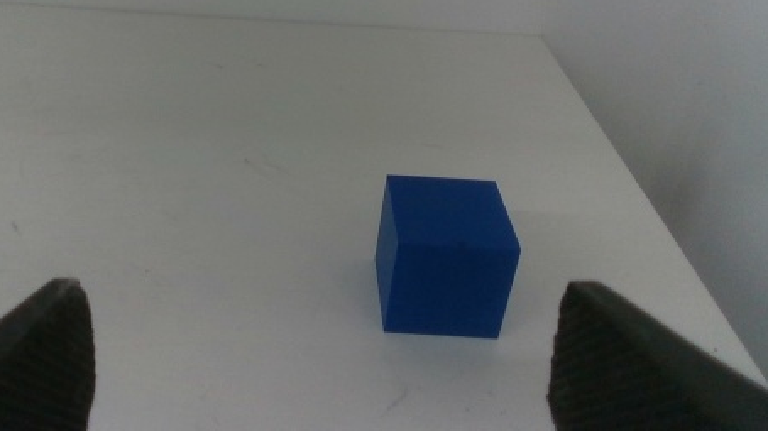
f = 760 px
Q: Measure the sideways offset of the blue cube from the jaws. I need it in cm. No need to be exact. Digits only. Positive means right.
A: +6
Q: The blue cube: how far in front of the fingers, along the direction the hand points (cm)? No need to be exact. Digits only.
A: 18
